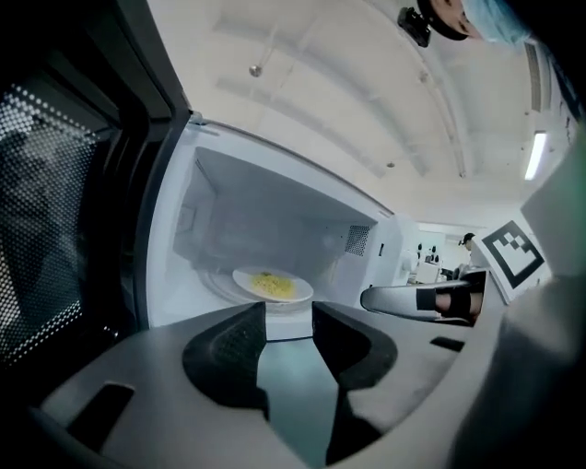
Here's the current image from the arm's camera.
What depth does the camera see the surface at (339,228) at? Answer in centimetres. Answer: 30.9 centimetres
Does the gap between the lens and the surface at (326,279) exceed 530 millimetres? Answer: no
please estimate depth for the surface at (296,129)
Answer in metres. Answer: 3.095 metres
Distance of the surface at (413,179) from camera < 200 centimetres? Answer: no
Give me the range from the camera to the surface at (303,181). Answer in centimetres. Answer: 15.5 centimetres
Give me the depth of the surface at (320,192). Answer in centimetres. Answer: 16.8 centimetres
